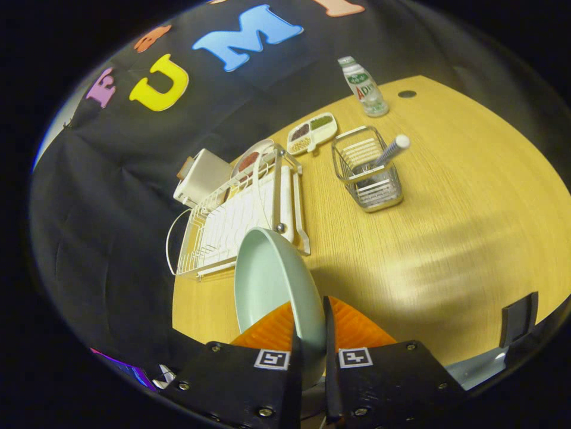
Which object has the greater depth, the plastic bottle near (364,86) or the small divided dish near (311,132)? Tell me briefly.
The small divided dish is farther.
Report the depth value at the surface at (179,282). Tell me briefly.
666 millimeters or so.
Measure the wooden table near (466,226) to the small divided dish near (311,132), straight line. Tell me briefly.
463 millimeters or so.
So how far away from us is the spoon near (391,152) in this picture? Tell me briefly.
About 159 millimeters.
From the camera, how far is the white boxy appliance near (203,177)? Tell me briefly.
602 millimeters from the camera.
what's the real distance the surface at (237,210) to the white boxy appliance near (203,177)
Tell me briefly.
approx 206 millimeters
